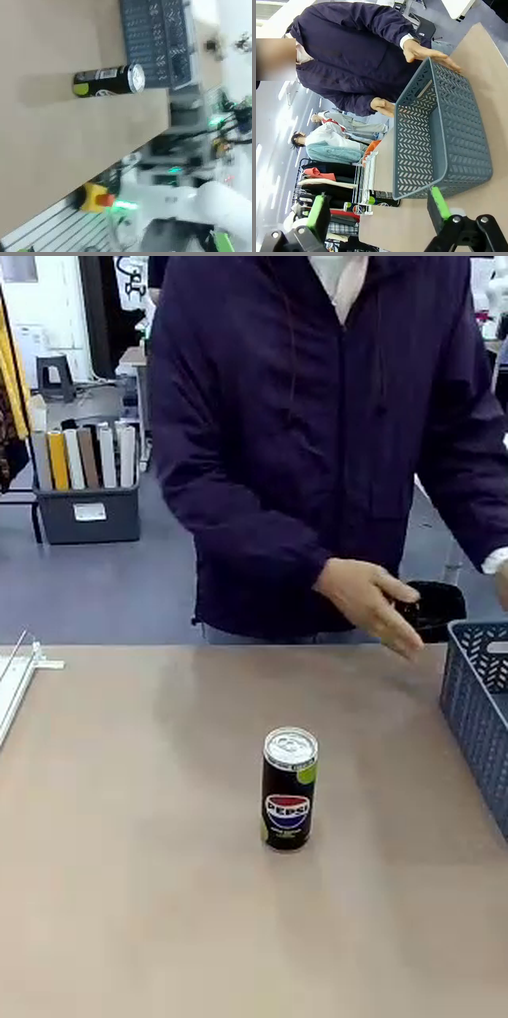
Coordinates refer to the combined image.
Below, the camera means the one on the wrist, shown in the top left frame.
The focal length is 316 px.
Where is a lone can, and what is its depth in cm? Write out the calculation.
Pixel: (110, 80)
Endpoints: (72, 84), (144, 77)
Size in pixels = √((144 - 72)² + (84 - 77)²) = 72 px
Real size ≈ 14.8 cm
Depth = focal length × real size / size in pixels = 316 × 14.8 / 72 = 65.0 cm
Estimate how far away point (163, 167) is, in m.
2.967
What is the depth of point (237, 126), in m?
1.069
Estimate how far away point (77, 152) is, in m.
0.653
